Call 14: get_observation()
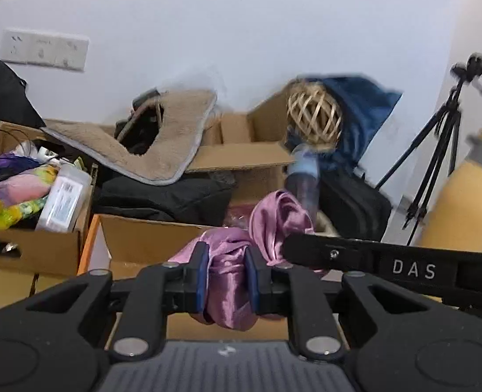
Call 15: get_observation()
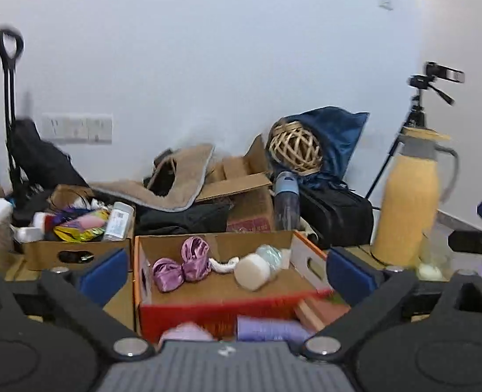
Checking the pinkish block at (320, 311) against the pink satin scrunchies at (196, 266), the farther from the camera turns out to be the pink satin scrunchies.
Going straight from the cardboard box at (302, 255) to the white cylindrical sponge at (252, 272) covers 12.5 cm.
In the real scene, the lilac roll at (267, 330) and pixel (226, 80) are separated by 94.1 cm, point to point.
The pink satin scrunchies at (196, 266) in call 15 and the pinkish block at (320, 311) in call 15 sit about 23.5 cm from each other.
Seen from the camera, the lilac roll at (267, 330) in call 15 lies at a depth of 38.6 cm.
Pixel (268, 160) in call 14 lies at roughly 54.8 cm from the camera.
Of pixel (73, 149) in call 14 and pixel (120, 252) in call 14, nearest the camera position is pixel (120, 252) in call 14.
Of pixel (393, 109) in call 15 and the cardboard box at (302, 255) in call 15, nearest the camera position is the cardboard box at (302, 255) in call 15.
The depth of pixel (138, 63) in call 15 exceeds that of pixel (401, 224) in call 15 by 36.9 cm.
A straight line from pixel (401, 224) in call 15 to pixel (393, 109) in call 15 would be 93.1 cm long.
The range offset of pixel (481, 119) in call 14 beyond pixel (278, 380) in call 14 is 123.0 cm.
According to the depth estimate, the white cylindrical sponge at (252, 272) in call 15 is 55.4 cm from the camera.
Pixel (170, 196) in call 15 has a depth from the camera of 78.1 cm.
